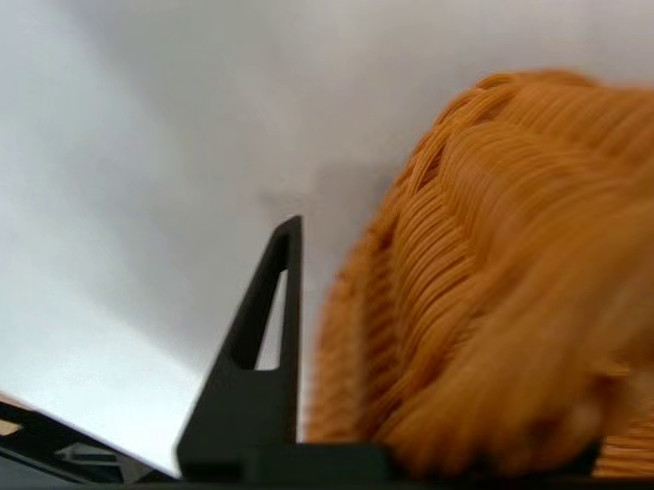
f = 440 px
In this photo, does the spot at pixel (195, 50) lie less than 0.2 meters from the point the shot was taken from?
(1) No
(2) Yes
Answer:
(2) Yes
In this photo, does the spot at pixel (86, 67) lie less than 0.22 meters from the point the shot was taken from?
(1) Yes
(2) No
Answer:
(1) Yes
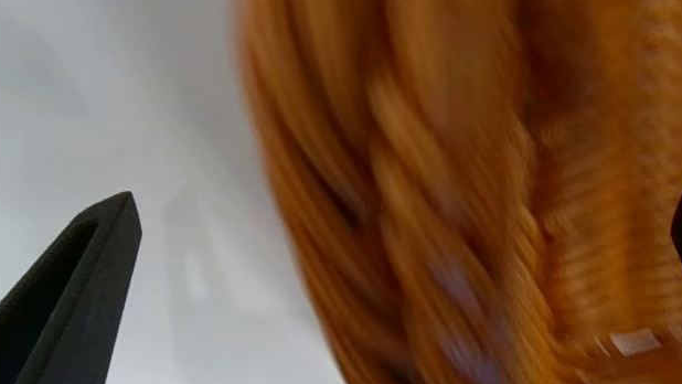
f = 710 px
In this photo, does the spot at pixel (170, 275) lie less than 0.096 meters from the point the shot was taken from?
(1) Yes
(2) No
Answer:
(2) No
In this photo, does the spot at pixel (247, 315) lie less than 0.4 meters from the point the shot was taken from?
(1) Yes
(2) No
Answer:
(1) Yes
